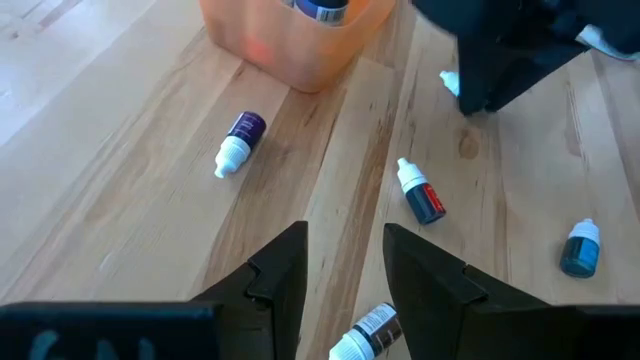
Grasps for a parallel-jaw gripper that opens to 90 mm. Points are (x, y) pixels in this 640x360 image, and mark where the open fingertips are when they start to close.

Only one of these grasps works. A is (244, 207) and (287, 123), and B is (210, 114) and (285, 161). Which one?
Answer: B

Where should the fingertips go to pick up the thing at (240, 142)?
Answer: [[211, 137], [266, 162]]

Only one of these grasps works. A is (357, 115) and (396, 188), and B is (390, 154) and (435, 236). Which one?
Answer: B

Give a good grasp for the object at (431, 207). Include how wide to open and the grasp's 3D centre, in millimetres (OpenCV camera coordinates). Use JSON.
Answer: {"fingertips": [[398, 153], [429, 237]], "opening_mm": 66, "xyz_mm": [64, 7, 228]}

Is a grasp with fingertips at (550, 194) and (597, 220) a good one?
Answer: No

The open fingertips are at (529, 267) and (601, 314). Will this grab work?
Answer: No

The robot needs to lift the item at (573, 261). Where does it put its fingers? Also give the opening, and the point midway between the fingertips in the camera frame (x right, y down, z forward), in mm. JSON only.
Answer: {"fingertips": [[542, 222], [607, 267]], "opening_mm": 54, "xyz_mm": [186, 46, 237]}

